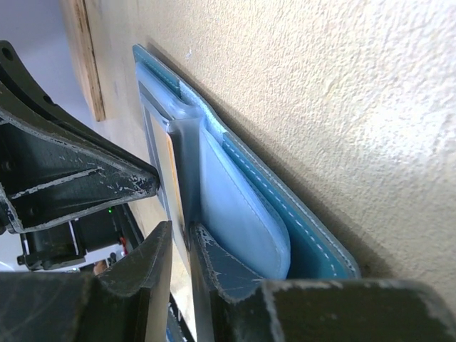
To center on the wooden board at (80, 28), the arm must translate left.
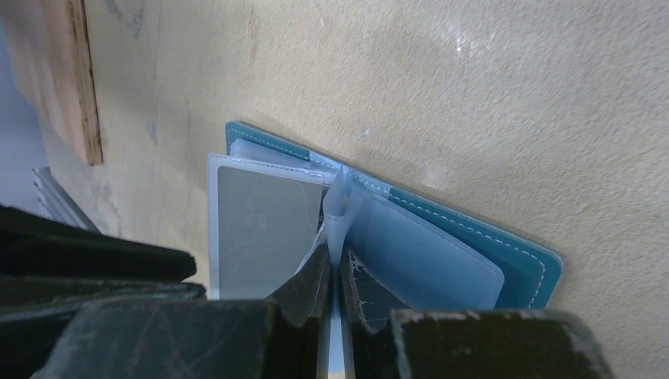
To center on the wooden board at (45, 23), the arm must translate left.
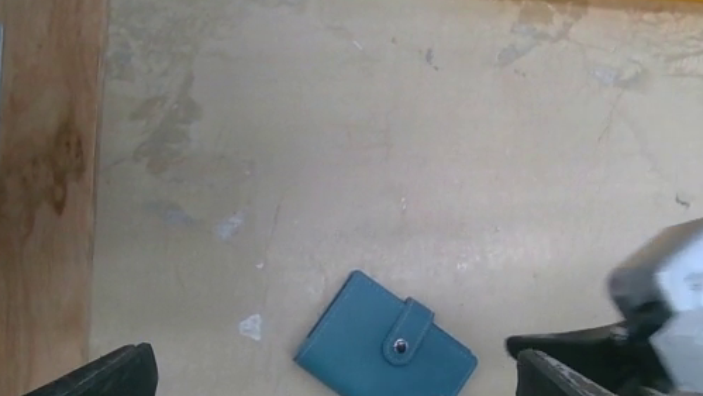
To center on the wooden board at (14, 269), the arm must translate left.
